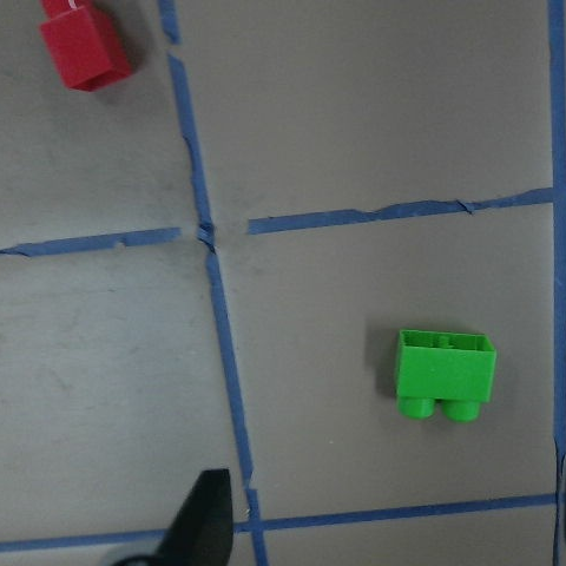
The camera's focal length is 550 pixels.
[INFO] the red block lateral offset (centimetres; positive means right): -17
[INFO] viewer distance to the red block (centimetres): 31
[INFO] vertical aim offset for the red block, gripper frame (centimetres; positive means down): -18
